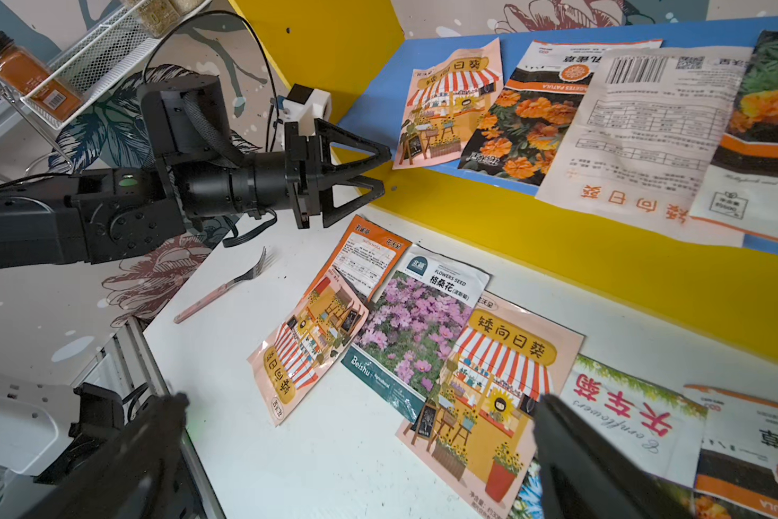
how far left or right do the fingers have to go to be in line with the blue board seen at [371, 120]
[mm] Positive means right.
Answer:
19
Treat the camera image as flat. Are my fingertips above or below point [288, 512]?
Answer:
above
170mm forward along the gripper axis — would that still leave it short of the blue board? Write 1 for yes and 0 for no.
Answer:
1
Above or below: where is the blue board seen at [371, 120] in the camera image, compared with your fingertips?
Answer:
above
